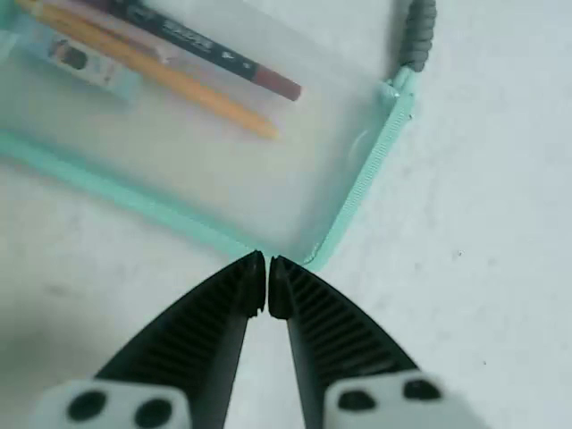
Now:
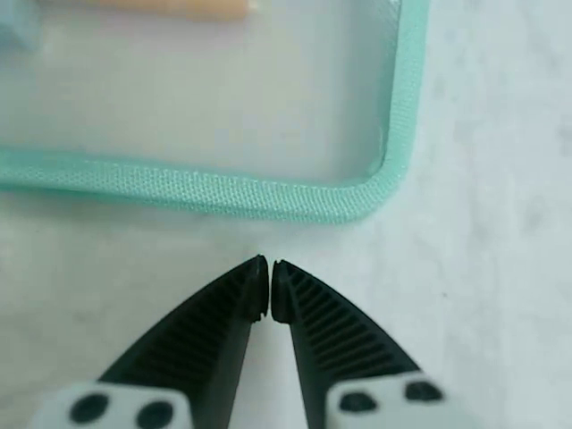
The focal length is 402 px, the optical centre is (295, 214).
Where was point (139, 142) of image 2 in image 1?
[182, 193]
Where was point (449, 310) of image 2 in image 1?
hidden
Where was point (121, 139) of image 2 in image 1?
[171, 187]
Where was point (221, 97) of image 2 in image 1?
[242, 181]
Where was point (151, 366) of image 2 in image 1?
on the gripper
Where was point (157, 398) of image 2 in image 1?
on the gripper
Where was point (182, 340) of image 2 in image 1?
on the gripper
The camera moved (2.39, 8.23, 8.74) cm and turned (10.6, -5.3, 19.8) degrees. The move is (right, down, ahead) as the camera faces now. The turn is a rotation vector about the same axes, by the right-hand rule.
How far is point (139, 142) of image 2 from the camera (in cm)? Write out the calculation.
In image 1: (182, 193)
Lens distortion: small
Corrected for the turn = (182, 193) rotated by (-10.6, 5.3, -19.8) degrees = (231, 299)
Shift in y = 299 - 142 = 157 px
Pixels from centre = 299 - 214 = 85 px
Depth = (focal length * move down - pixels from centre * move ahead) / shift = (402 * 8.23 - 85 * 8.74) / 157 = (3308.46 - 742.9) / 157 = 2565.56 / 157 = 16.3 cm
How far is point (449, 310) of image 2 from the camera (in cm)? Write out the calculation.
In image 1: hidden, so can't triangulate
Depth by eye: about 16.2 cm
